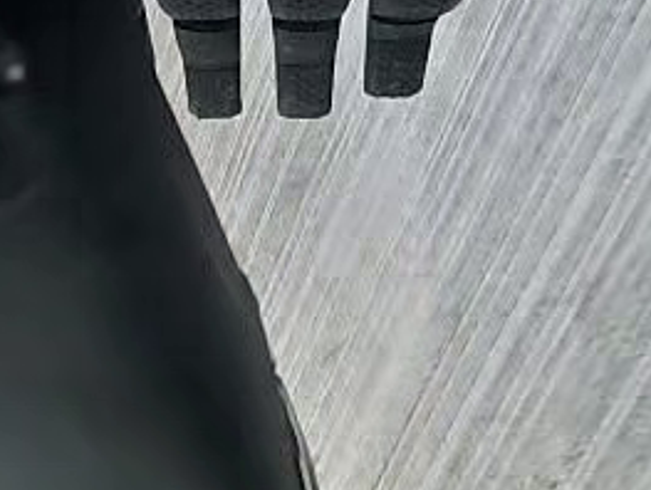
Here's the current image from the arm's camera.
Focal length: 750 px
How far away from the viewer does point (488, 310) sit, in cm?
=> About 77.0 centimetres
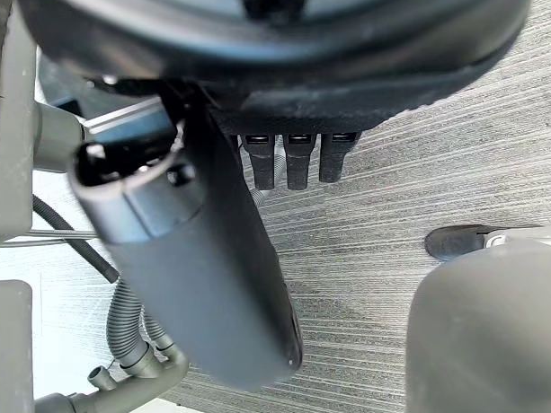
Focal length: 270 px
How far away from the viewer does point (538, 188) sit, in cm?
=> About 47.0 centimetres
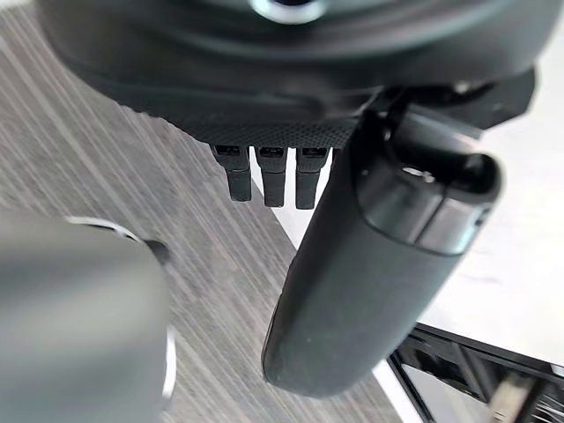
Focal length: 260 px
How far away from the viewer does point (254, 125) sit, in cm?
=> About 7.7 centimetres
